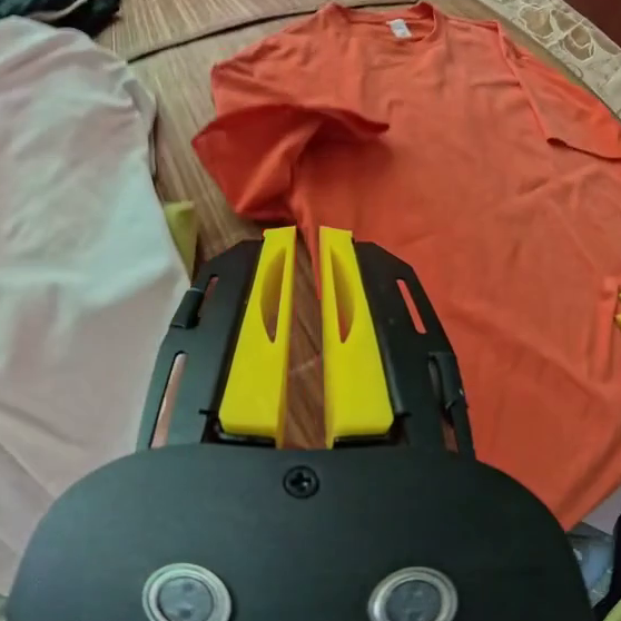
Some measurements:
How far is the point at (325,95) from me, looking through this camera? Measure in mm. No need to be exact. ~324 mm
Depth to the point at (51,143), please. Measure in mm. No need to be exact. ~191 mm
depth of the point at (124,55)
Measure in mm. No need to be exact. ~327 mm
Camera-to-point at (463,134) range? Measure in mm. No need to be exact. ~325 mm
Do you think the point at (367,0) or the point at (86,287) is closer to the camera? the point at (86,287)
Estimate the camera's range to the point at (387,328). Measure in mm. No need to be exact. ~86 mm
